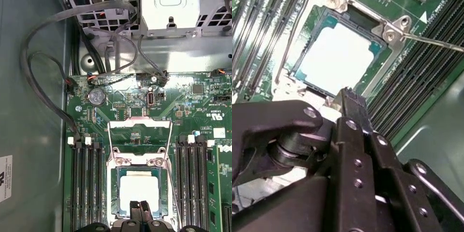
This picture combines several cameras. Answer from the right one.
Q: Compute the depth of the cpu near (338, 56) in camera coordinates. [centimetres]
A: 20.1
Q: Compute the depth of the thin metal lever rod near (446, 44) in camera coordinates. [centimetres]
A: 20.7
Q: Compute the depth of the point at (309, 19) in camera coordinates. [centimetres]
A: 19.2
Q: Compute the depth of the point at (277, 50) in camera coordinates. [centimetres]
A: 20.1
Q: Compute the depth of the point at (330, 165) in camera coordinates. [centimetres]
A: 9.7
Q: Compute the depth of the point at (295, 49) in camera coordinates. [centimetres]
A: 20.1
